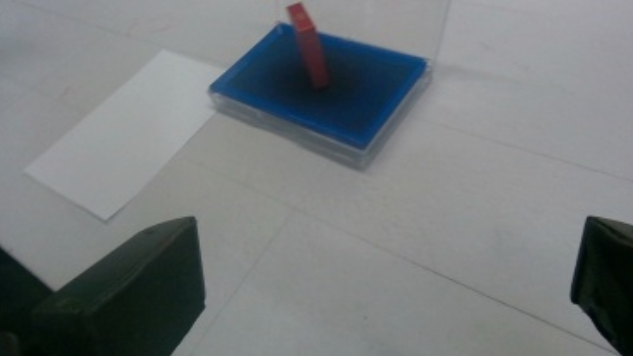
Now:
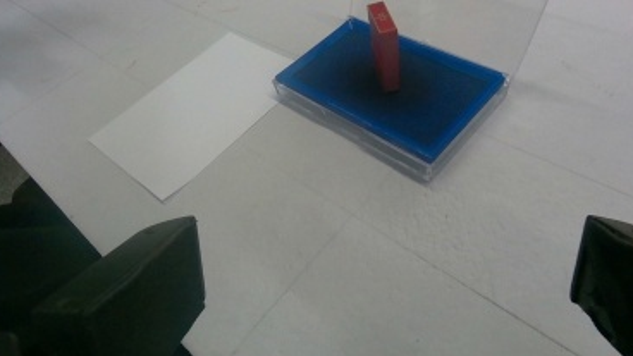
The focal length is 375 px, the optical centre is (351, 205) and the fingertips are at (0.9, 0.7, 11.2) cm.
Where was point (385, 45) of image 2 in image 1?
[307, 43]
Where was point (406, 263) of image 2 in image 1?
[350, 247]
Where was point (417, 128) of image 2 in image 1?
[349, 119]
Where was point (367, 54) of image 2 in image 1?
[295, 54]
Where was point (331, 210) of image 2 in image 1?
[274, 207]
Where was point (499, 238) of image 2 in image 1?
[435, 211]
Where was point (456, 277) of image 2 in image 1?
[398, 253]
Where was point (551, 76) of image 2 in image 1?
[470, 57]
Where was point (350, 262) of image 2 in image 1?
[296, 253]
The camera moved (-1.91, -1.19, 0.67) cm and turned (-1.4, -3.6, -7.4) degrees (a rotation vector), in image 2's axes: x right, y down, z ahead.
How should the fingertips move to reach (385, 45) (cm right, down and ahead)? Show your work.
Match in image 1: (307, 43)
Lens distortion: small
Corrected for the turn = (307, 43) rotated by (1.4, 3.6, 7.4) degrees = (352, 30)
Shift in x = 352 − 385 = -33 px
Pixels from centre = 352 − 351 = 1 px
Depth = (focal length × move right − pixels from centre × move ahead) ÷ shift = (375 × (-1.91) − 1 × 0.67) ÷ (-33) = (-716.25 − 0.67) ÷ (-33) = -716.92 ÷ (-33) = 21.7 cm
Right of the camera = (x − centre x) × depth ÷ focal length = (385 − 351) × 21.7 ÷ 375 = 2.0 cm
Down from the camera = (y − centre y) × depth ÷ focal length = (45 − 205) × 21.7 ÷ 375 = -9.3 cm
Offset = (right, down, depth) − fingertips = (2.0, -9.3, 21.7) − (0.9, 0.7, 11.2) = (1.1, -10.0, 10.5) cm
Between the fingers? no
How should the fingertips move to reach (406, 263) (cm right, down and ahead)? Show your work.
Match in image 1: (350, 247)
Lens distortion: small
Corrected for the turn = (350, 247) rotated by (1.4, 3.6, 7.4) degrees = (369, 239)
Shift in x = 369 − 406 = -37 px
Pixels from centre = 369 − 351 = 18 px
Depth = (focal length × move right − pixels from centre × move ahead) ÷ shift = (375 × (-1.91) − 18 × 0.67) ÷ (-37) = (-716.25 − 12.06) ÷ (-37) = -728.31 ÷ (-37) = 19.7 cm
Right of the camera = (x − centre x) × depth ÷ focal length = (406 − 351) × 19.7 ÷ 375 = 2.9 cm
Down from the camera = (y − centre y) × depth ÷ focal length = (263 − 205) × 19.7 ÷ 375 = 3.0 cm
Offset = (right, down, depth) − fingertips = (2.9, 3.0, 19.7) − (0.9, 0.7, 11.2) = (2.0, 2.3, 8.5) cm
Between the fingers? no
